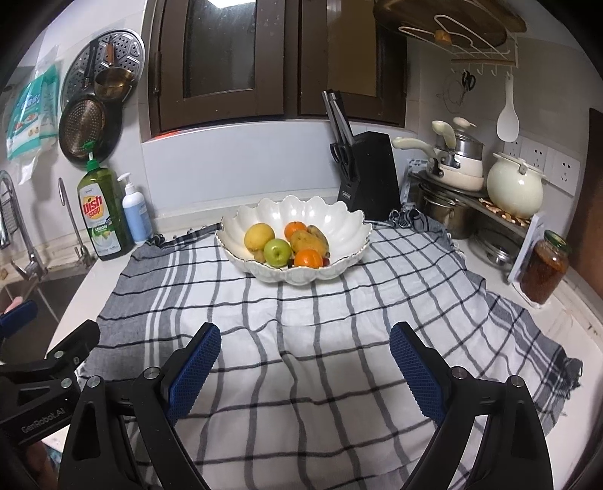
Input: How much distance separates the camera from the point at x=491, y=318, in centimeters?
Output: About 29.3 cm.
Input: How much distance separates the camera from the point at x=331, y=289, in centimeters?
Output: About 37.4 cm.
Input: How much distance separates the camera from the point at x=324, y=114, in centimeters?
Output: About 56.5 cm.
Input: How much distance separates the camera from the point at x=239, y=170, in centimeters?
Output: About 53.7 cm.
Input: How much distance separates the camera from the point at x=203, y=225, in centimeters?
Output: About 57.0 cm.
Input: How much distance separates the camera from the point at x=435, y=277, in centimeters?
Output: About 39.2 cm.
